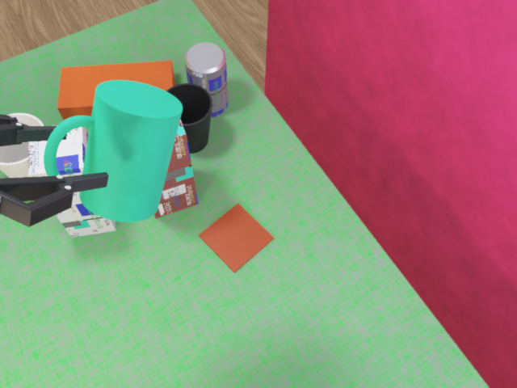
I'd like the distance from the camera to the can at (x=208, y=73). 83.6 cm
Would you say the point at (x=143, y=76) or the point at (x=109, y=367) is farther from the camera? The point at (x=143, y=76)
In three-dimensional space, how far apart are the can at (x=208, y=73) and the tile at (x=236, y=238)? 26.1 cm
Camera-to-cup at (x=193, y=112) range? 90.1 cm
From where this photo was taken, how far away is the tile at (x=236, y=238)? 82.5 cm
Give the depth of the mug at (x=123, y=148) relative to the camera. 44.8 cm
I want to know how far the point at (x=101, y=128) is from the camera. 44.8 cm
